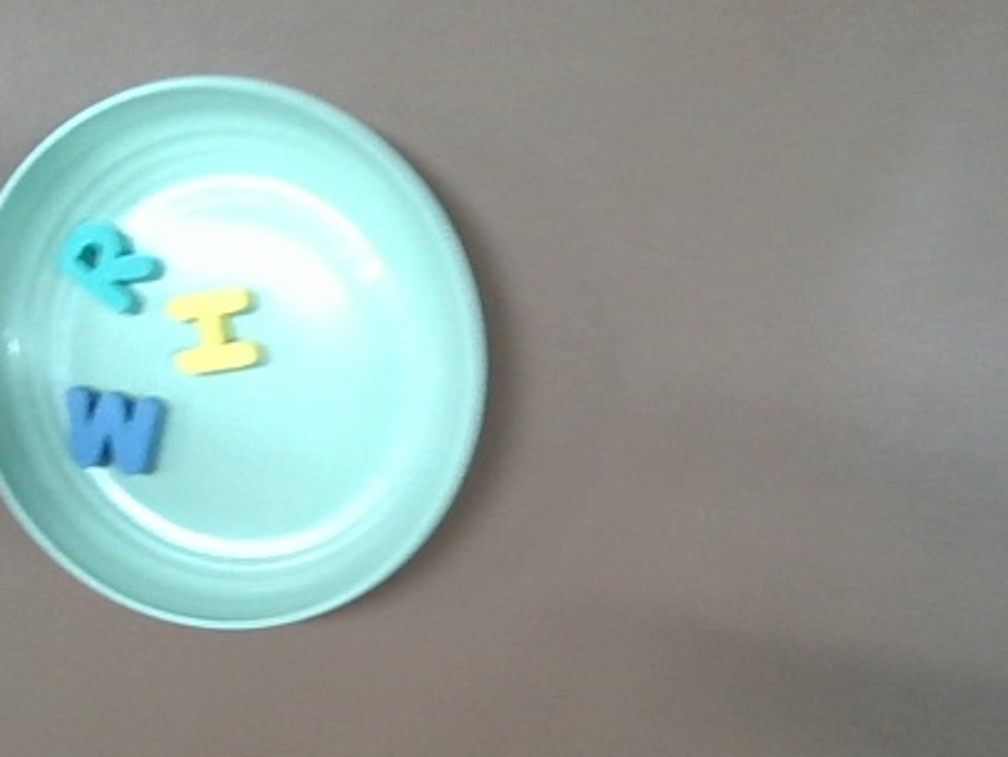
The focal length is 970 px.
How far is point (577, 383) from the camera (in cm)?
35.7
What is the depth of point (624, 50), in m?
0.334
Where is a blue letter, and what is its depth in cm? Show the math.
Location: (115, 428)
Edges: (70, 425), (159, 438)
Size in pixels = √((159 - 70)² + (438 - 425)²) = 90 px
True size ≈ 3.7 cm
Distance = focal length × true size / size in pixels = 970 × 3.7 / 90 = 39.9 cm
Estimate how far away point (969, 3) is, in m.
0.316
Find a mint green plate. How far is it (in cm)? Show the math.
Location: (314, 465)
Edges: (222, 78), (222, 626)
Size in pixels = 626 - 78 = 548 px
True size ≈ 19.9 cm
Distance = focal length × true size / size in pixels = 970 × 19.9 / 548 = 35.2 cm
